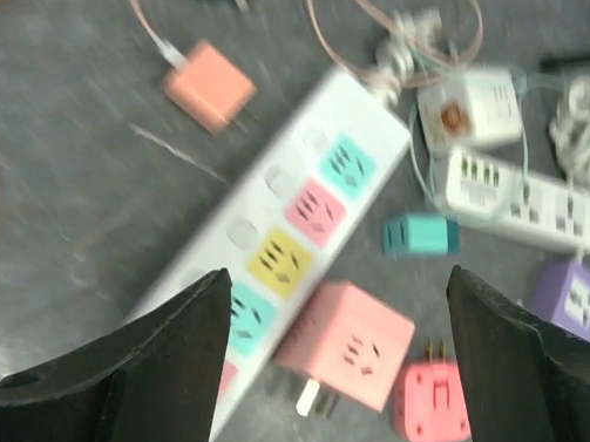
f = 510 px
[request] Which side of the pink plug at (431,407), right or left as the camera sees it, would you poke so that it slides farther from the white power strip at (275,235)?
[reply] left
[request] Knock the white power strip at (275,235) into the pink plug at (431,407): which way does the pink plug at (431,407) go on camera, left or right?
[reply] right
